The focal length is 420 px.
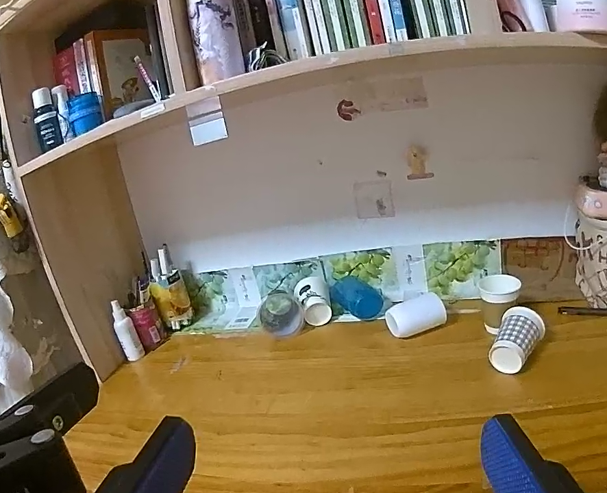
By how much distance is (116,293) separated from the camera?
853mm

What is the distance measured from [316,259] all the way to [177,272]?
1.012 feet

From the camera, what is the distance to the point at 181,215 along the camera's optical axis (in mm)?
923

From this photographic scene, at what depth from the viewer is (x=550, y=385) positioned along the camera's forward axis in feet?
1.58

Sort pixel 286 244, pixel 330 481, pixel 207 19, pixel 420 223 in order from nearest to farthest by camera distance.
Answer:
pixel 330 481 → pixel 207 19 → pixel 420 223 → pixel 286 244

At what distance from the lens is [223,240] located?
91.8cm

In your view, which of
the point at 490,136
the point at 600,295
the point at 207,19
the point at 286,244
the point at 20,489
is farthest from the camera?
the point at 286,244

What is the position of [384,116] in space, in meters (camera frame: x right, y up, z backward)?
(0.144, 0.242, -0.746)

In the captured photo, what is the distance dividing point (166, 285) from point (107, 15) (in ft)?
1.91

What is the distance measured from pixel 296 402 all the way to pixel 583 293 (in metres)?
0.57

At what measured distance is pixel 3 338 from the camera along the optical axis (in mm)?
617

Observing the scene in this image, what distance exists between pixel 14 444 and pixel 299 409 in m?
0.53

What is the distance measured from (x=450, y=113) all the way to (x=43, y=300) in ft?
2.79

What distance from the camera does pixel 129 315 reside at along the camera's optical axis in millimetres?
835

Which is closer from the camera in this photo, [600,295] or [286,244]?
[600,295]

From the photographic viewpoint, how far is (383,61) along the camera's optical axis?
0.44 m

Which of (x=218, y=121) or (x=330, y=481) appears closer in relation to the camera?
(x=330, y=481)

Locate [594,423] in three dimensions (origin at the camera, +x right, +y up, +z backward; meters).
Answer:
(0.353, -0.205, -0.393)

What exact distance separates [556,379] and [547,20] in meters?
0.49

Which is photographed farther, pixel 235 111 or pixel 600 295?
pixel 235 111

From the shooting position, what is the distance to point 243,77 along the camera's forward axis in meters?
0.49

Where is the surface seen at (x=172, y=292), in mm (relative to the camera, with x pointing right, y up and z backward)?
(-288, -95, -894)

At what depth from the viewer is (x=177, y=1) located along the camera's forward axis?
494 millimetres
